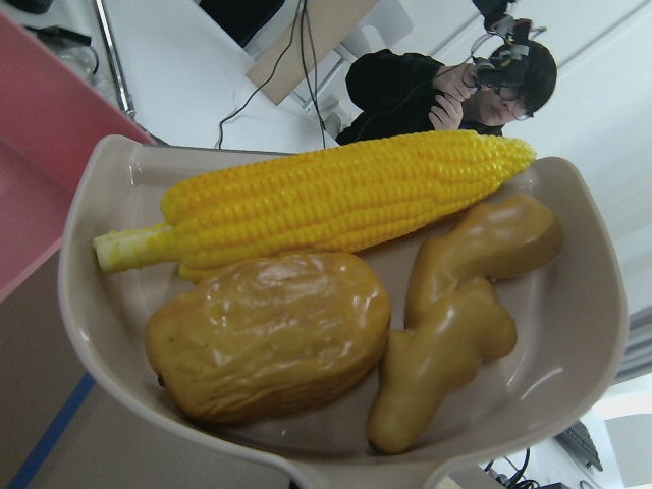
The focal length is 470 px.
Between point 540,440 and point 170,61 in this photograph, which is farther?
point 170,61

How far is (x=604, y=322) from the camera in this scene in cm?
18.5

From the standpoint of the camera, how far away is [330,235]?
0.580 ft

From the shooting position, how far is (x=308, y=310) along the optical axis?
0.503ft

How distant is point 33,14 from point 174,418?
64.9 cm

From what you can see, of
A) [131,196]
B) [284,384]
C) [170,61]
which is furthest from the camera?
[170,61]

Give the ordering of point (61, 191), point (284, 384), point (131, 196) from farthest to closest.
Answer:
point (61, 191)
point (131, 196)
point (284, 384)

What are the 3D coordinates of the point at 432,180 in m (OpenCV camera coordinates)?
(0.042, -0.026, 0.189)

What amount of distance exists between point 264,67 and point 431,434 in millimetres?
930

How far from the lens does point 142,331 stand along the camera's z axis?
0.194m

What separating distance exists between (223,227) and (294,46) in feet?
2.907

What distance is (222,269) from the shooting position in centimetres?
16.5

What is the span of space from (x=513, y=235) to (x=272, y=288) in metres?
0.104

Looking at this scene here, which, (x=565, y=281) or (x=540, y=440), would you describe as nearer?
(x=540, y=440)

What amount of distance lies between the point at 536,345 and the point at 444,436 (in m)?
0.058

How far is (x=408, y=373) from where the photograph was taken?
16.8 cm

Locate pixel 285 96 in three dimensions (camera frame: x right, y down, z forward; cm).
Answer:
(-8.7, -32.1, 100.9)

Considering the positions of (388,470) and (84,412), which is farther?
(84,412)

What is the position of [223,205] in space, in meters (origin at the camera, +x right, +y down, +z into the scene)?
(-0.037, -0.015, 0.170)

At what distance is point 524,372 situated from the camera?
19.8 centimetres

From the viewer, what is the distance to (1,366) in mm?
315

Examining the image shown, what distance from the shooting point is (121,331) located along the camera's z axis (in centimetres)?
18.3

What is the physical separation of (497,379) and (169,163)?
179 millimetres
